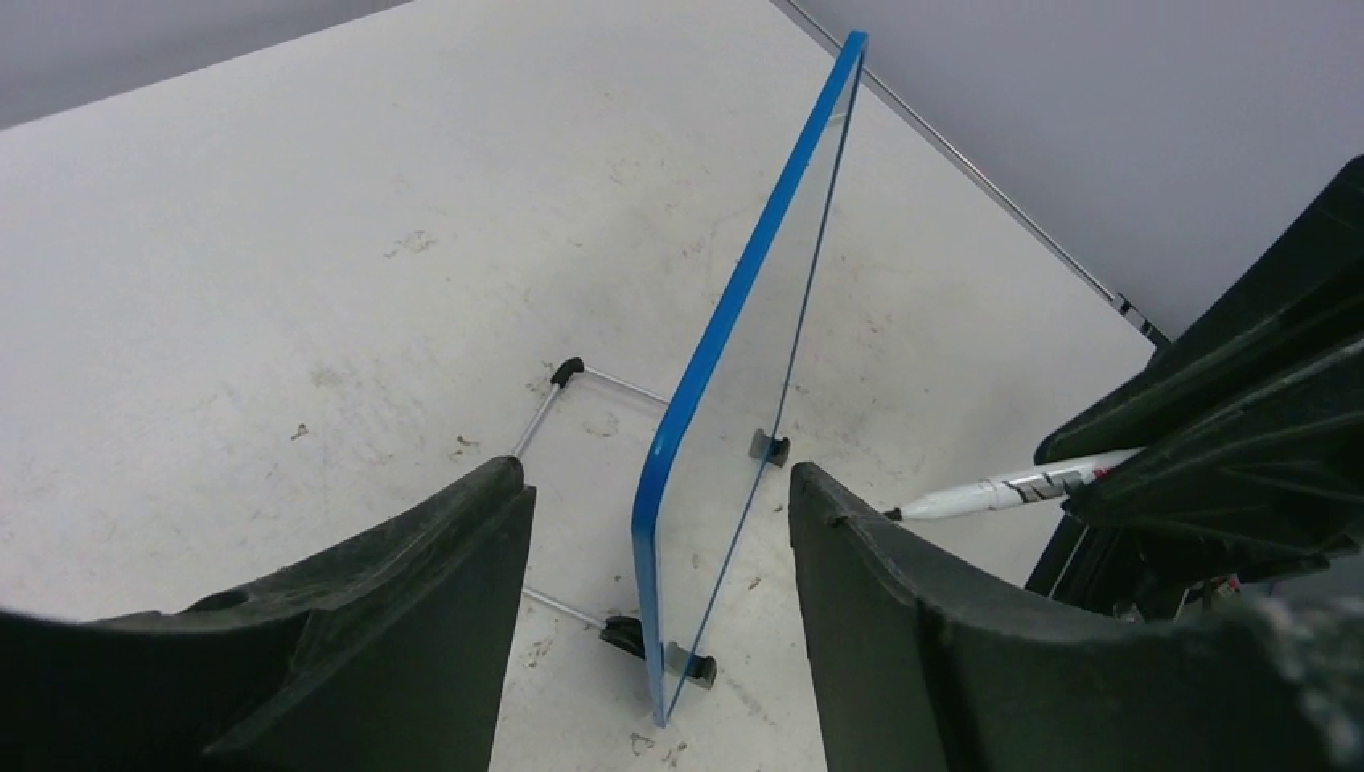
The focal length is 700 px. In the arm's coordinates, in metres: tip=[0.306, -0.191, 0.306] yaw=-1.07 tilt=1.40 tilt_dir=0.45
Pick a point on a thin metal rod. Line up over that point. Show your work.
Thin metal rod: pixel (579, 615)
Going straight down, the gripper lands at: (507, 662)
Error right in the picture ≈ 0.039 m
Error up in the picture ≈ 0.030 m
Picture right, in the arm's axes = (cos(yaw), sin(yaw)) = (cos(-1.07), sin(-1.07)) = (0.480, -0.877)
Picture up, in the arm's axes = (-sin(yaw), cos(yaw)) = (0.877, 0.480)
Move = error right × picture right + error up × picture up = 0.039 × (0.480, -0.877) + 0.030 × (0.877, 0.480) = (0.045, -0.020) m
Target = tip + move = (0.306, -0.191) + (0.045, -0.020) = (0.351, -0.211) m
Length of the move = √(0.045² + (-0.020)²) = 0.049 m
Already lined up (within 0.02 m)? 0.049 ≥ 0.02, so no
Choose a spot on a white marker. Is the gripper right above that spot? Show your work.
White marker: pixel (1049, 481)
Going straight down, the gripper lands at: (507, 662)
Error right in the picture ≈ 0.123 m
Error up in the picture ≈ 0.020 m
Picture right, in the arm's axes = (cos(yaw), sin(yaw)) = (cos(-1.07), sin(-1.07)) = (0.480, -0.877)
Picture up, in the arm's axes = (-sin(yaw), cos(yaw)) = (0.877, 0.480)
Move = error right × picture right + error up × picture up = 0.123 × (0.480, -0.877) + 0.020 × (0.877, 0.480) = (0.077, -0.098) m
Target = tip + move = (0.306, -0.191) + (0.077, -0.098) = (0.383, -0.289) m
Length of the move = √(0.077² + (-0.098)²) = 0.125 m
Lined up (within 0.02 m)? 0.125 ≥ 0.02, so no
